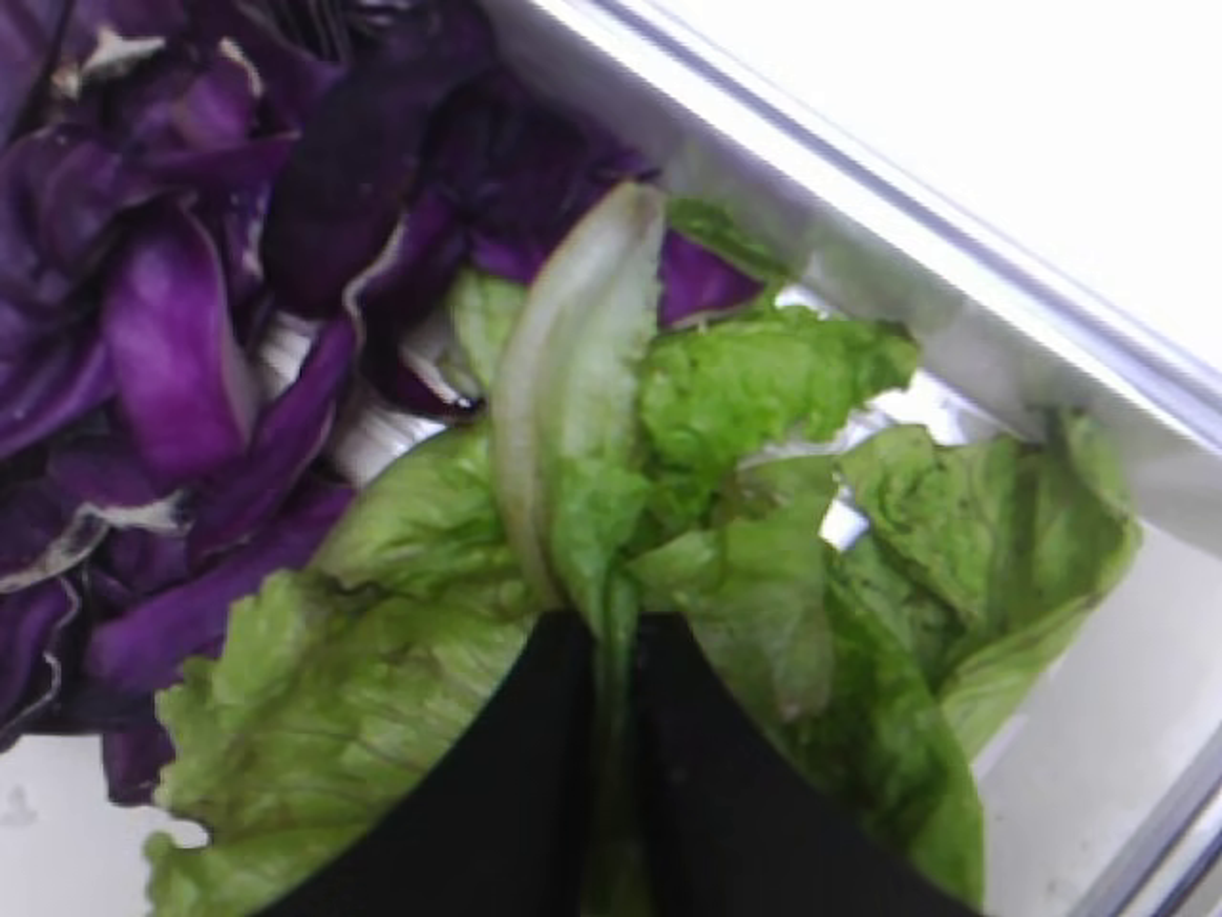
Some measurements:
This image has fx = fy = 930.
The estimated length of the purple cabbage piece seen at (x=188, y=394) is 3.6 centimeters.
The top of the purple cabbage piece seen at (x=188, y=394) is 2.3 centimeters above the work surface.
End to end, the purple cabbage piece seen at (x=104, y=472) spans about 2.3 centimeters.
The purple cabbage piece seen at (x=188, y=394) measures 1.7 centimeters across.
